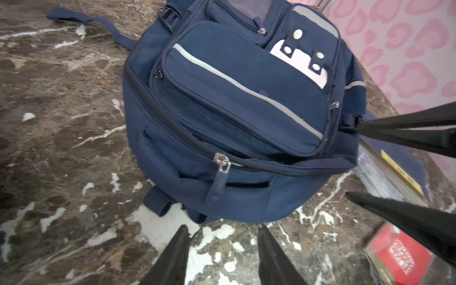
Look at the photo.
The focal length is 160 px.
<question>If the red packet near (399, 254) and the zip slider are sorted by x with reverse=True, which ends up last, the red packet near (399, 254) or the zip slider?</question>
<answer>the zip slider</answer>
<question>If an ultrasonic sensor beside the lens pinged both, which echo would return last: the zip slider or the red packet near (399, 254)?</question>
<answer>the red packet</answer>
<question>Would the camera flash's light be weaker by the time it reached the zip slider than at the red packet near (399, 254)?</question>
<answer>no</answer>
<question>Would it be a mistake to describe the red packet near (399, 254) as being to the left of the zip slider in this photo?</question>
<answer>yes</answer>
